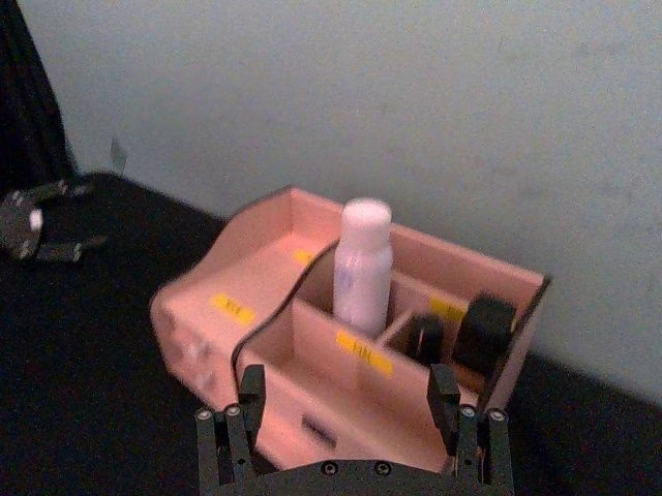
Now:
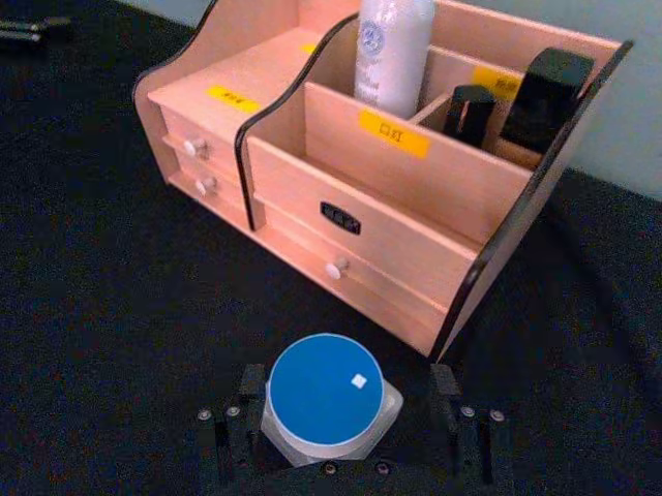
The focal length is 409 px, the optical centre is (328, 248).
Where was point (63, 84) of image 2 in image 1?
[88, 266]
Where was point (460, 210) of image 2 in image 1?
[425, 419]
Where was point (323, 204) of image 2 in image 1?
[305, 417]
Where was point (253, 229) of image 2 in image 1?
hidden
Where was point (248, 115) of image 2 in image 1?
[244, 329]
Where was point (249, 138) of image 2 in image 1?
[244, 353]
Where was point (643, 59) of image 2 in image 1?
[571, 271]
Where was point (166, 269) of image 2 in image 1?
[162, 465]
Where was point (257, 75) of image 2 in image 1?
[254, 283]
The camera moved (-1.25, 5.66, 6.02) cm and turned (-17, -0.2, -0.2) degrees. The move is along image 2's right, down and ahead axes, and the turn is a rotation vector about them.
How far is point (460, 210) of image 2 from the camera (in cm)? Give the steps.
In image 1: (425, 419)
Lens distortion: small
Corrected for the turn = (425, 419) rotated by (17, 0.2, 0.2) degrees = (419, 289)
Disparity in y = 289 - 210 = 79 px
Pixels from centre = 289 - 248 = 41 px
Depth = (focal length · move down - pixels from centre · move ahead) / disparity = (409 · 5.66 - 41 · 6.02) / 79 = (2314.94 - 246.82) / 79 = 2068.12 / 79 = 26.2 cm
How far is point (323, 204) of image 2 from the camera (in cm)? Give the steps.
In image 1: (305, 417)
Lens distortion: small
Corrected for the turn = (305, 417) rotated by (17, 0.2, 0.2) degrees = (308, 287)
Disparity in y = 287 - 204 = 83 px
Pixels from centre = 287 - 248 = 39 px
Depth = (focal length · move down - pixels from centre · move ahead) / disparity = (409 · 5.66 - 39 · 6.02) / 83 = (2314.94 - 234.78) / 83 = 2080.16 / 83 = 25.1 cm
